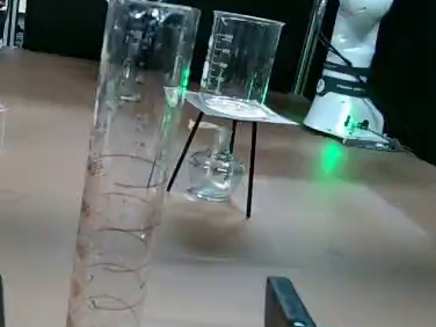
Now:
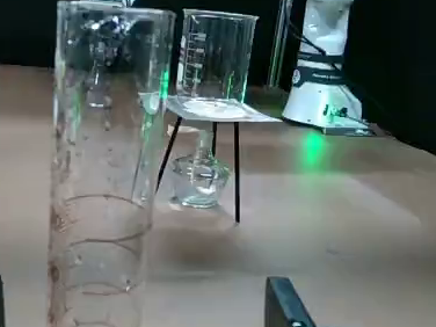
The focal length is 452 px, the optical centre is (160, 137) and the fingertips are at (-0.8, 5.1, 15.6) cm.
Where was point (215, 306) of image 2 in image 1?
[219, 289]
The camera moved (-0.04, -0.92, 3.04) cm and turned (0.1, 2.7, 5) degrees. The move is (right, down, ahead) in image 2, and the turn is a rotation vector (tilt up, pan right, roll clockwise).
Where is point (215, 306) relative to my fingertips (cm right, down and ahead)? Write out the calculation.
Same point in image 1: (219, 289)
Lens distortion: small
With the camera's turn undone = (219, 289) rotated by (-0.1, -2.7, -5) degrees = (210, 284)
Disparity in y = 284 - 306 = -22 px
Pixels from centre = 284 - 137 = 147 px
Depth = (focal length × move down - pixels from centre × move ahead) / disparity = (452 × (-0.92) - 147 × 3.04) / (-22) = (-415.84 - 446.88) / (-22) = -862.72 / (-22) = 39.2 cm
Right of the camera ≈ 4.7 cm
Down from the camera ≈ 14.8 cm
Offset = (right, down, depth) - fingertips = (4.7, 14.8, 39.2) - (-0.8, 5.1, 15.6) = (5.5, 9.7, 23.6) cm
If I closed now, would that point be between the fingertips? no
